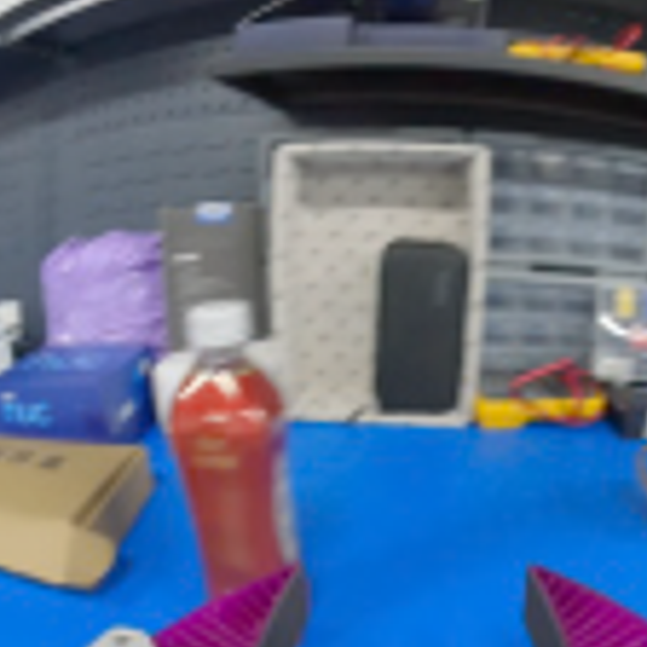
Prompt: Using depth, how far is the spot at pixel (222,228) from the bottle @ (228,470)? Give it in centimetres.
Response: 46.7 cm

Prompt: Using depth, how far is the spot at pixel (430,476) from the spot at pixel (314,326)? Give it in centimetres.
Response: 28.4 cm

Prompt: Using depth, how far is the spot at pixel (268,401) from the spot at pixel (199,592)? Give it in centimetres.
Response: 20.0 cm

